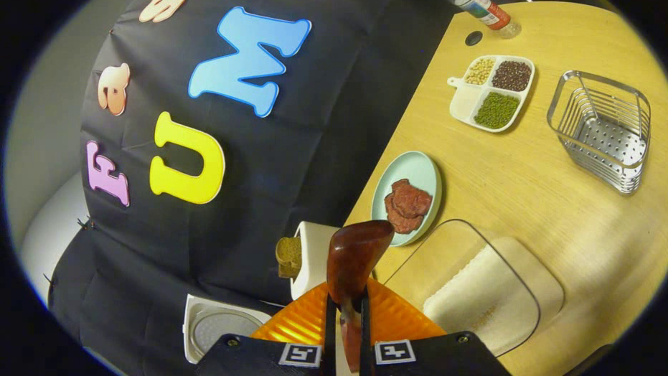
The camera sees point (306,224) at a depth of 55.6 cm.
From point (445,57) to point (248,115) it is 57.5 cm.
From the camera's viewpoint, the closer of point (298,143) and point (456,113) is point (456,113).
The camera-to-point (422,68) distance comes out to 56.1 cm.
